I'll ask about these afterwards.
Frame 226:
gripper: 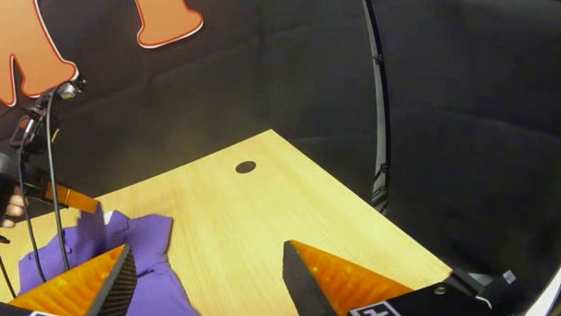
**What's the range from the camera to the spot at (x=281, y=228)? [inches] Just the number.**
21.4

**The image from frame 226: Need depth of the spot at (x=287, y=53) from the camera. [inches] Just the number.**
28.8

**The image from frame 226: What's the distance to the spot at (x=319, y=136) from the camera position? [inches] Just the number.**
37.1

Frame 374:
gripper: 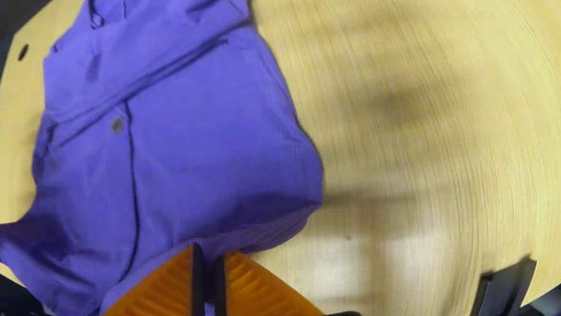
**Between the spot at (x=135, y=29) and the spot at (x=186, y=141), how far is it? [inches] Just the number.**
7.1

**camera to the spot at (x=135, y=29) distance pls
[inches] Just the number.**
11.5

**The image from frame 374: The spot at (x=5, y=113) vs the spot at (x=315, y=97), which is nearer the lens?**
spot at (x=315, y=97)

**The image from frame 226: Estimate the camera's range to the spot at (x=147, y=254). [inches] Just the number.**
19.1

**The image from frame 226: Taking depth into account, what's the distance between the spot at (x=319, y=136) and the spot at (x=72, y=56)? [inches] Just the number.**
29.3

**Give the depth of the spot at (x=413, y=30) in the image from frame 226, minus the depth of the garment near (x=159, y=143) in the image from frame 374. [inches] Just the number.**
15.7

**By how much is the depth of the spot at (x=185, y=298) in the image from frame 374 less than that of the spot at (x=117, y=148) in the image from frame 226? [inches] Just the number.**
23.0

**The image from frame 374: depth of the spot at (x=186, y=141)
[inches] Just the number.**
10.4

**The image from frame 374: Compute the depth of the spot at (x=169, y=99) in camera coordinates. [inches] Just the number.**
10.9

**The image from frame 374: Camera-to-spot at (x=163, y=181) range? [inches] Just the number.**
10.4

